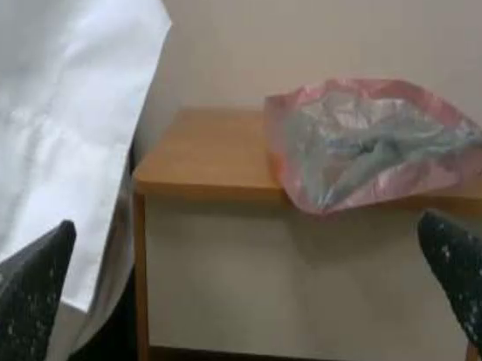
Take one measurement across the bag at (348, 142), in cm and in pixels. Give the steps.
Actual size ≈ 23.5 cm
Edge pixels: (273, 157), (472, 119)
Apparent size = √((472 − 273)² + (157 − 119)²) = 203 px
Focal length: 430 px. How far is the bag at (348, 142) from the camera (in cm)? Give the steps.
Distance from the camera = focal length × actual size / apparent size = 430 × 23.5 / 203 = 49.8 cm
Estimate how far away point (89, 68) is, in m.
0.180
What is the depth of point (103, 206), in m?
0.167
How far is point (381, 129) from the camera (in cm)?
50.6
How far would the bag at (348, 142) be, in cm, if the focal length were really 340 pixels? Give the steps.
Distance from the camera = focal length × actual size / apparent size = 340 × 23.5 / 203 = 39.4 cm
